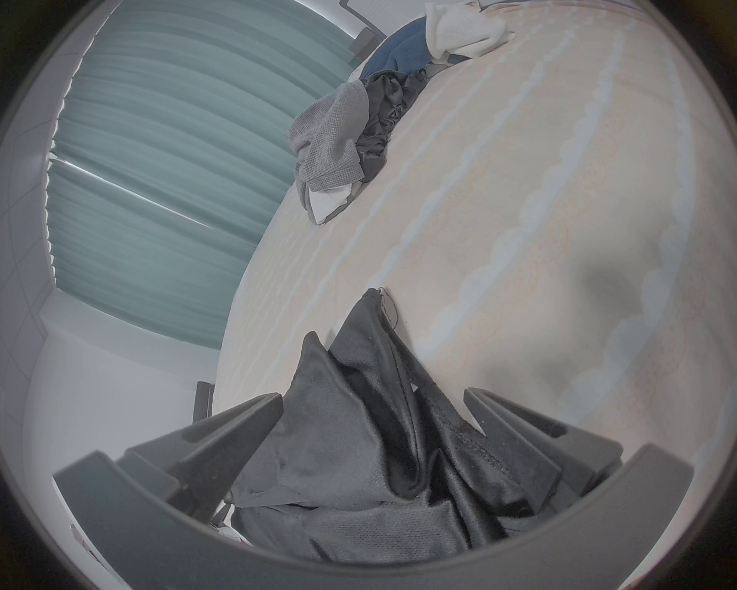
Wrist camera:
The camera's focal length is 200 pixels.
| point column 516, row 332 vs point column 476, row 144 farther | point column 476, row 144 |
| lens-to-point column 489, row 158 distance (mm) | 121 |
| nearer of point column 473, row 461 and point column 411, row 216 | point column 473, row 461 |
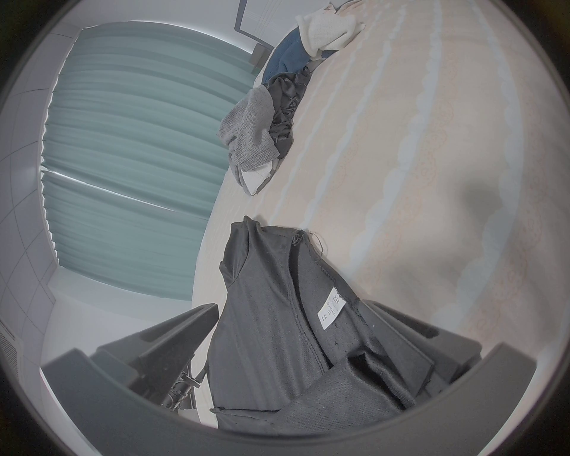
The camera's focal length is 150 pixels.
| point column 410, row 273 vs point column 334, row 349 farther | point column 334, row 349 |
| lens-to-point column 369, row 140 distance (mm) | 126 |
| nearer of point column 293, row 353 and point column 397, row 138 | point column 397, row 138 |
